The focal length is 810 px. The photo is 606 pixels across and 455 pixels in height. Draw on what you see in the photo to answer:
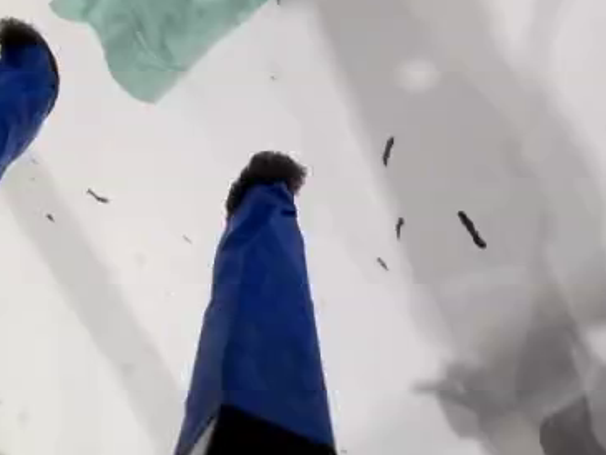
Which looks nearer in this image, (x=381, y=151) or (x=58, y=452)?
(x=381, y=151)

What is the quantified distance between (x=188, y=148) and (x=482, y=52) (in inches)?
4.55

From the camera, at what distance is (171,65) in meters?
0.301

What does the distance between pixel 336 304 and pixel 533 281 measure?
0.244 ft

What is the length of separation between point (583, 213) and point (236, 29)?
0.433 ft

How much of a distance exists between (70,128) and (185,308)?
0.090 m

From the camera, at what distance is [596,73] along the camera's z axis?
10.09 inches

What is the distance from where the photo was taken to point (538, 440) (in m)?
0.314

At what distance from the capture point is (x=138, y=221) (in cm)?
33.8

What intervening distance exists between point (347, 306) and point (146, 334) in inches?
3.89

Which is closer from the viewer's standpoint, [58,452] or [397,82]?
[397,82]

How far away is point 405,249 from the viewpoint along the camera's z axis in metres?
0.302

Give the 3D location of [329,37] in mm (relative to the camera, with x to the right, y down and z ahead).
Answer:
(9, -64, 278)

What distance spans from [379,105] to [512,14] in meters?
0.051

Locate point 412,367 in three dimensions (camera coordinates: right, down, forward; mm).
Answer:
(42, 55, 321)

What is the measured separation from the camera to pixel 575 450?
309 mm

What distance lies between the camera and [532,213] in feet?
0.921

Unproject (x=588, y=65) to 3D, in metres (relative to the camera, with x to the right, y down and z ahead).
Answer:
(0.085, -0.049, 0.256)

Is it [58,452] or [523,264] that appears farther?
[58,452]

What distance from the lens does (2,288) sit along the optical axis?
15.02 inches

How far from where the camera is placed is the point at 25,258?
0.368 m
